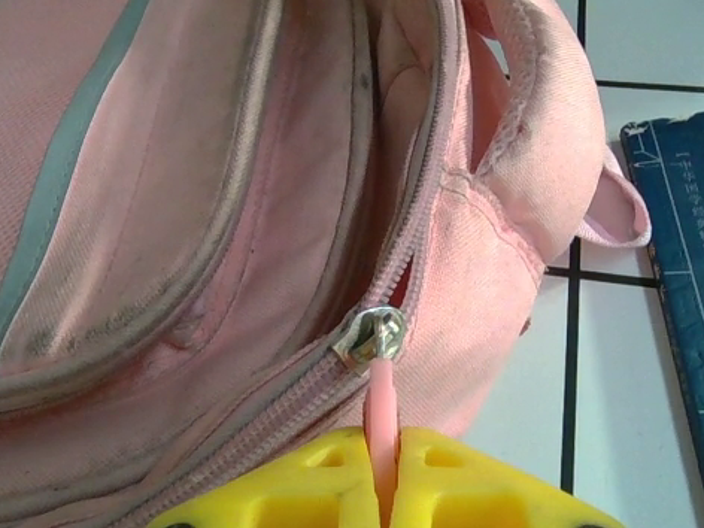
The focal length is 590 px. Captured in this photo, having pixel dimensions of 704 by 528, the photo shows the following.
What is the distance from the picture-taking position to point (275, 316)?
15.0cm

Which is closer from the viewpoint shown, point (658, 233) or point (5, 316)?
point (5, 316)

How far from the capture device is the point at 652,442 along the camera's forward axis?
186 mm

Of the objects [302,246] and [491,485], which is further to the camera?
[302,246]

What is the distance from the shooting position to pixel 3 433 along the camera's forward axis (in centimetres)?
13.5

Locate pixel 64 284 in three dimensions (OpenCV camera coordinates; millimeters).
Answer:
(-75, 5, 156)

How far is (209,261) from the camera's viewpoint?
0.505 ft

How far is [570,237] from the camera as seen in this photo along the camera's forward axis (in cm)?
15.9

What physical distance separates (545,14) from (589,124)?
3.9cm

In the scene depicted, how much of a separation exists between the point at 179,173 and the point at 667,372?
17.0 cm

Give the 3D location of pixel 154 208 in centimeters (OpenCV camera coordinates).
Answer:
(-5.5, -1.6, 16.6)

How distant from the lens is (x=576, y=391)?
19.7 centimetres

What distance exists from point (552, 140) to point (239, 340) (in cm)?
9.4

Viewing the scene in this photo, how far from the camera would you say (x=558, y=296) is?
21.5cm

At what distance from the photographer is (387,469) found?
0.08 m

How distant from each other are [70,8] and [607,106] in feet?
0.75

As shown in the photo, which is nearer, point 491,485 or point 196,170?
point 491,485

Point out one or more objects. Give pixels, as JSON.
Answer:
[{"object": "slider", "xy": [373, 334]}]
